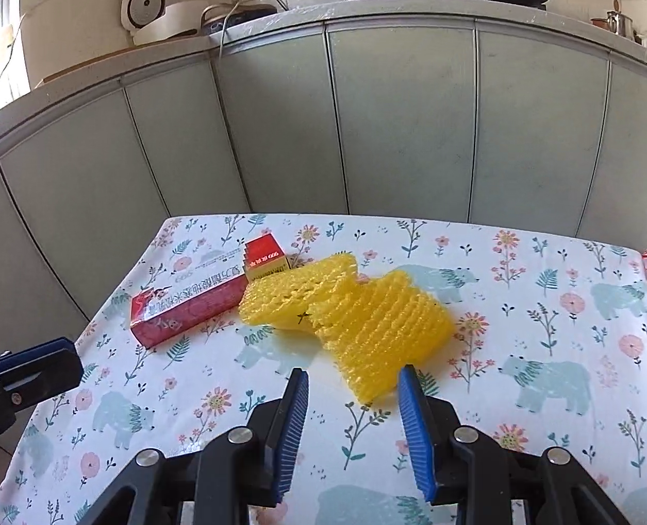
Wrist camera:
I'm trying to tell which is farther from the camera, the surface at [600, 444] or the surface at [542, 329].
1) the surface at [542, 329]
2) the surface at [600, 444]
1)
What's the 3D distance the surface at [94, 262] to the surface at [164, 146]?
1) 4.0 centimetres
2) 35.8 centimetres
3) 8.3 centimetres
4) 17.3 centimetres
2)
How far is the surface at [470, 408] from me, looking through this camera?
1) 8.5 centimetres
2) 14.8 centimetres
2)
As seen in the photo, which lies farther from the camera: the surface at [536, 363] or the surface at [459, 281]?
1) the surface at [459, 281]
2) the surface at [536, 363]
1)
closer one? the surface at [94, 262] / the surface at [164, 146]
1) the surface at [94, 262]
2) the surface at [164, 146]
1)
What's the as-the-crow-flies distance from the surface at [600, 444] to the surface at [536, 363]?
1) 1.9 centimetres
2) 7.0 centimetres
3) 3.6 centimetres
2)
Any idea how far the surface at [459, 281] is from the surface at [542, 329]?
1) 10.4 centimetres
2) 7.3 centimetres
2)
